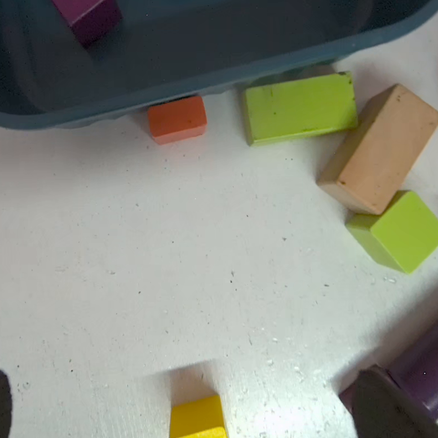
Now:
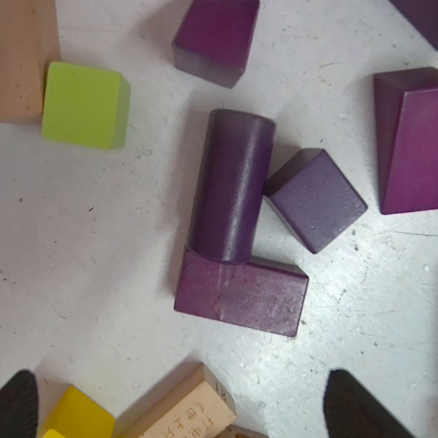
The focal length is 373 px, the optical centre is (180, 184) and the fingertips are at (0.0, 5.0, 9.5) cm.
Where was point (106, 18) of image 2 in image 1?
[428, 175]
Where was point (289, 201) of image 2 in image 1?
out of view
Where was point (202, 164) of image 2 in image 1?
out of view
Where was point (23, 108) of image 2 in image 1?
[371, 202]
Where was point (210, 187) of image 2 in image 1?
out of view
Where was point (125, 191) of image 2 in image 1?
[359, 293]
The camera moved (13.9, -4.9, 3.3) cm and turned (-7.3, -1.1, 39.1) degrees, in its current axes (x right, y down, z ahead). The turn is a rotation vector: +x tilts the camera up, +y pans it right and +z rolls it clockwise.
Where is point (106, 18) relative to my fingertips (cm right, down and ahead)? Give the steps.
In image 1: (428, 175)
Lens distortion: small
With the camera's turn undone = (428, 175) rotated by (7.3, 1.1, -39.1) degrees = (367, -36)
Parallax in x = 367 - 106 = 261 px
Pixels from centre = 367 - 180 = 187 px
Depth = (focal length × move right - pixels from centre × move ahead) / parallax = (373 × 13.9 - 187 × 3.3) / 261 = (5184.7 - 617.1) / 261 = 4567.6 / 261 = 17.5 cm
Right of the camera ≈ -3.5 cm
Down from the camera ≈ -7.3 cm
Offset = (right, down, depth) - fingertips = (-3.5, -7.3, 17.5) - (0.0, 5.0, 9.5) = (-3.5, -12.3, 8.0) cm
Between the fingers? no
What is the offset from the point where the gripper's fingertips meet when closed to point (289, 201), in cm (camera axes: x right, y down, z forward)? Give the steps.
In image 1: out of view, so can't triangulate
Depth ≈ 15.1 cm
Right of the camera = (x - centre x) × depth / focal length = (289 - 180) × 15.1 / 373 = 4.4 cm
Down from the camera = (y - centre y) × depth / focal length = (201 - 184) × 15.1 / 373 = 0.7 cm
Offset = (right, down, depth) - fingertips = (4.4, 0.7, 15.1) - (0.0, 5.0, 9.5) = (4.4, -4.3, 5.6) cm
Between the fingers? no
